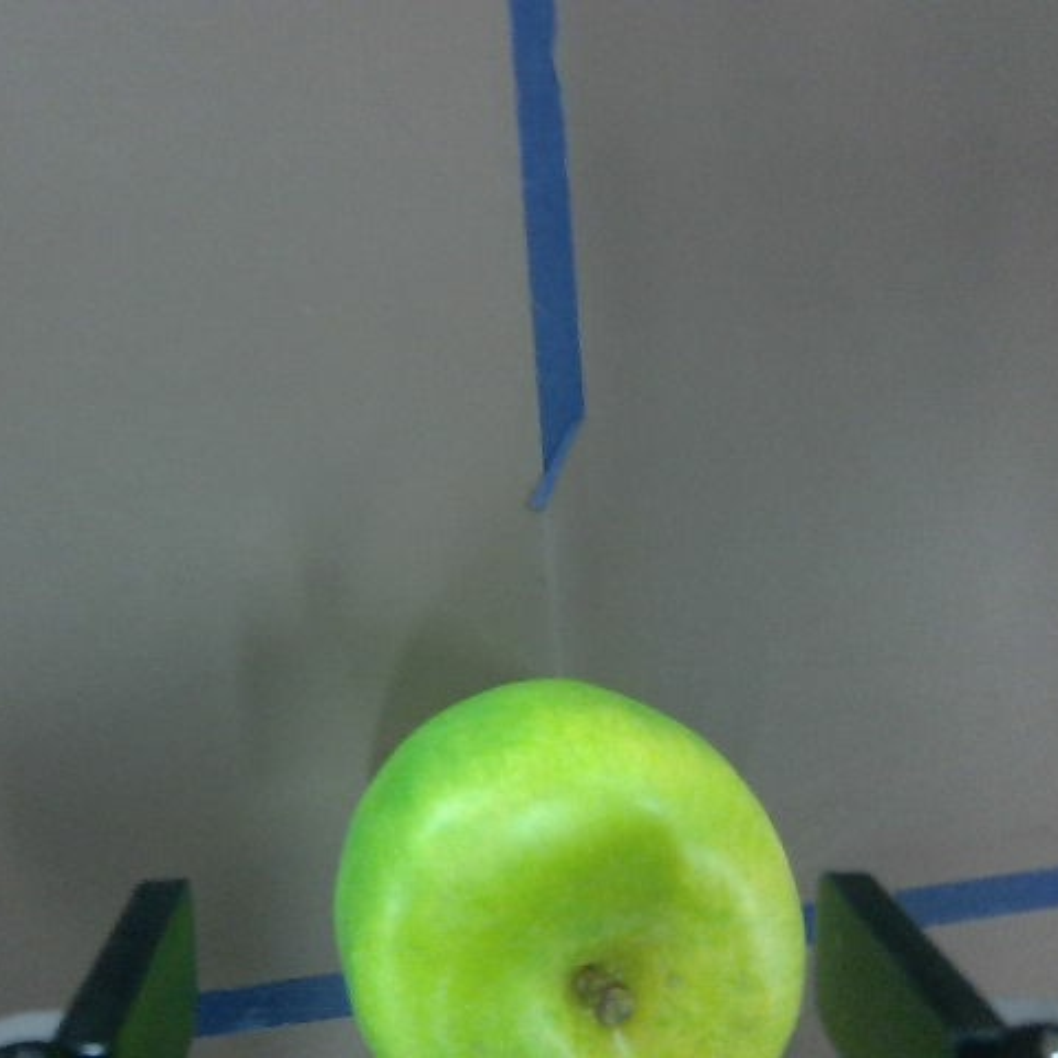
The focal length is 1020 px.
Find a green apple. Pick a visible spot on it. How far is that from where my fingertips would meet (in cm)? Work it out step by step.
Where the fingertips would meet: at (497, 899), depth ≈ 16.0 cm
Green apple: at (567, 882), depth ≈ 15.2 cm
Ahead = object depth − fingertip depth = 15.2 − 16.0 = -0.8 cm
Right of the fingertips ≈ 1.0 cm
Down from the fingertips ≈ -0.6 cm
Straight-line distance = √(ahead² + right² + down²) = √((-0.8)² + 1.0² + (-0.6)²) = 1.4 cm
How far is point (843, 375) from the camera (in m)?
0.22
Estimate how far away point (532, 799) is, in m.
0.15
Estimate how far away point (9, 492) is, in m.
0.20
